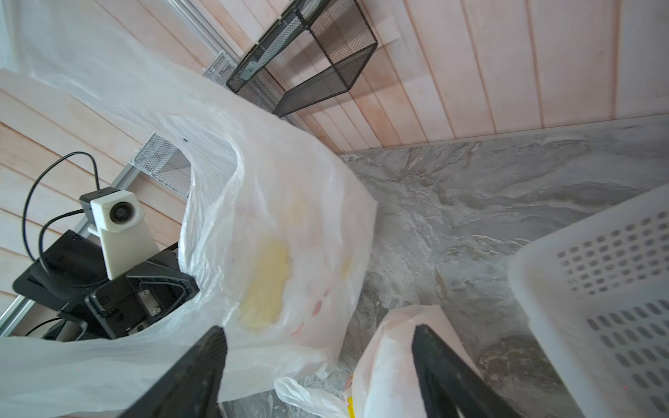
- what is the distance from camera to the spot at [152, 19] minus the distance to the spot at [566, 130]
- Approx. 24.1 cm
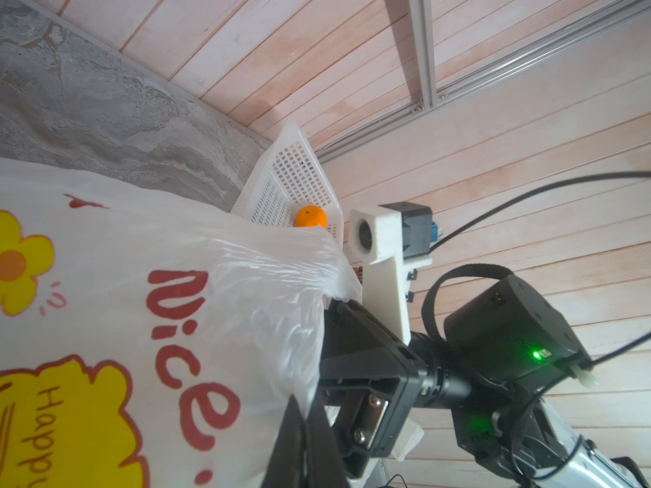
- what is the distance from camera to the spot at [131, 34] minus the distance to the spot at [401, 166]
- Approx. -41.8 cm
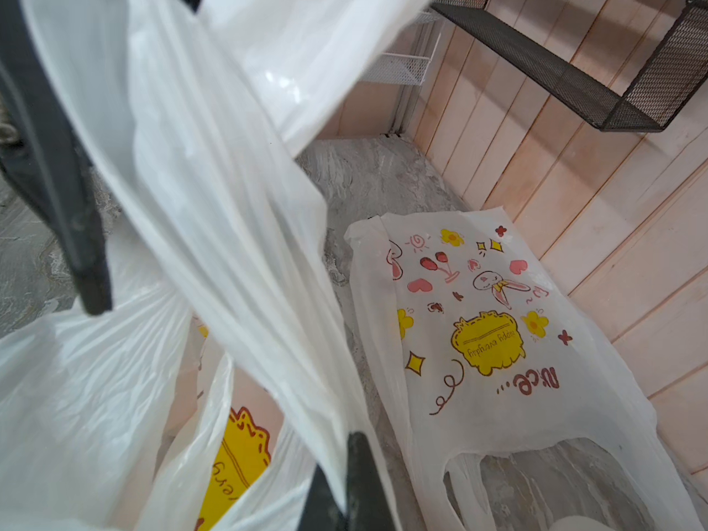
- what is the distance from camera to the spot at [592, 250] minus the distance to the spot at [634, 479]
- Approx. 11.9 cm
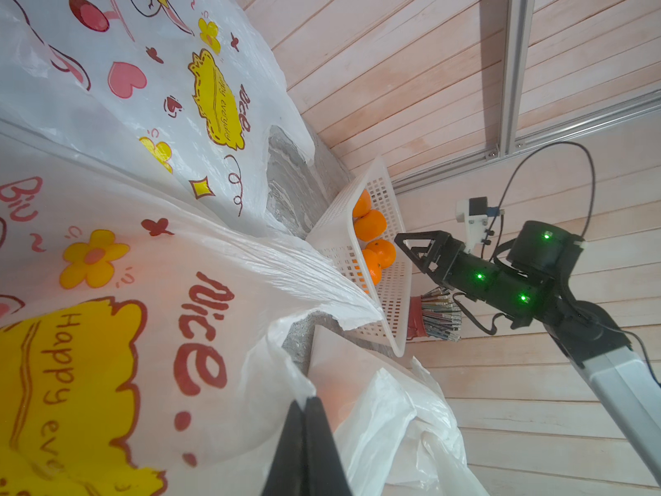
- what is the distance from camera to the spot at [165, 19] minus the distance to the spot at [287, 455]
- Approx. 19.3 cm
